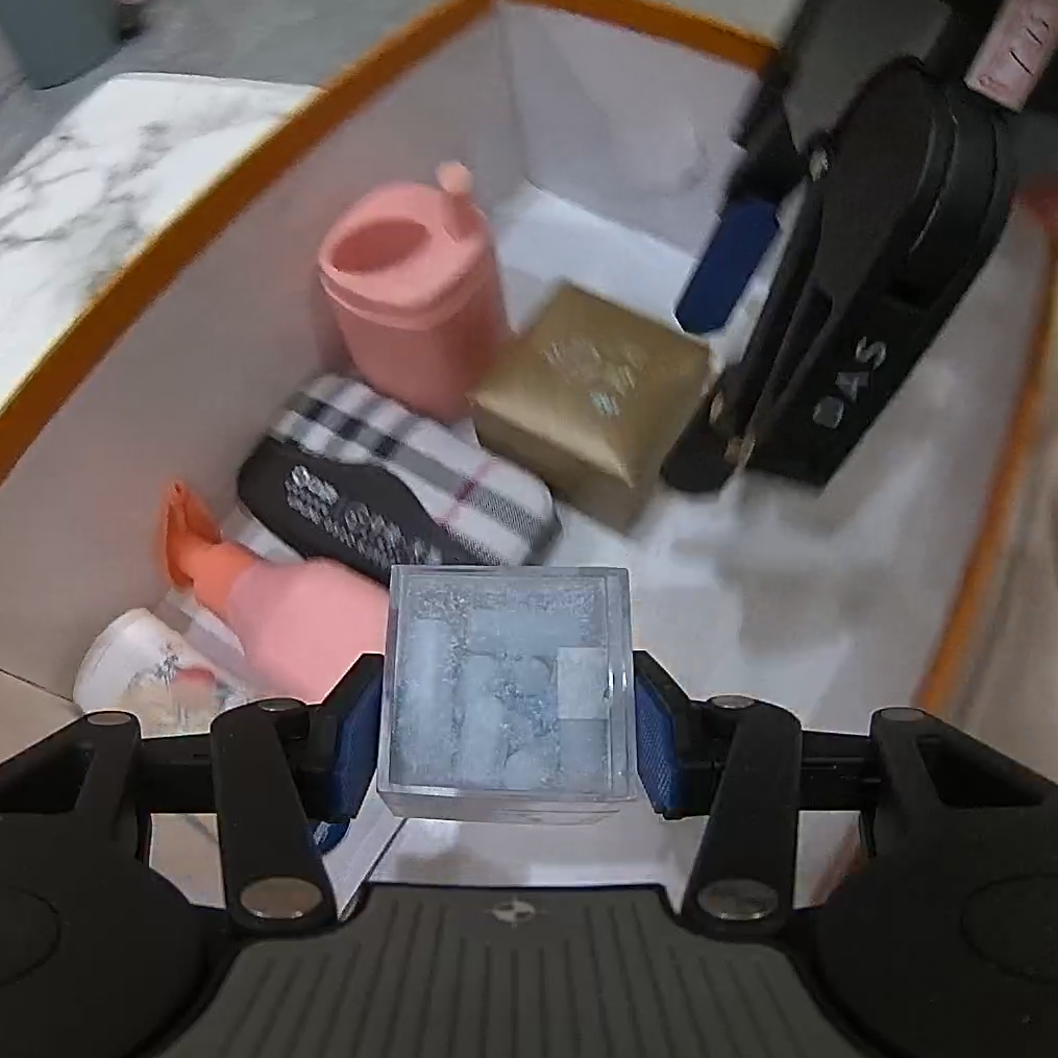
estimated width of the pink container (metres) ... 0.05
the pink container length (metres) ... 0.08
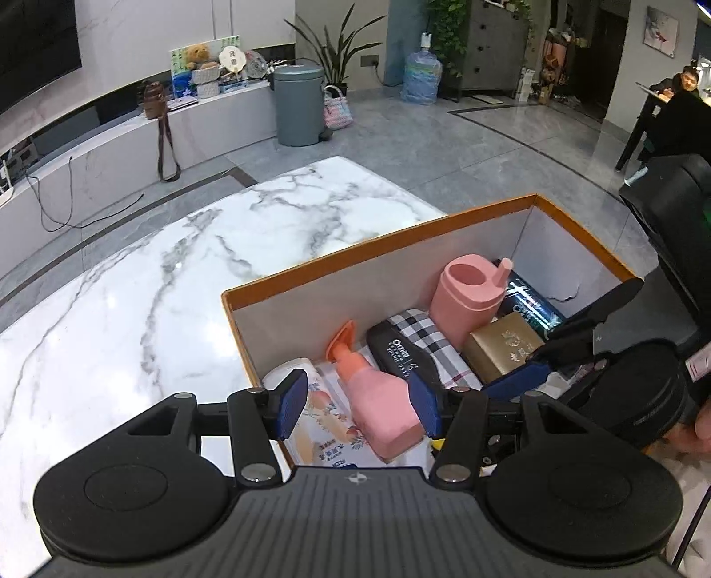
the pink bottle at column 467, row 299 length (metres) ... 0.07
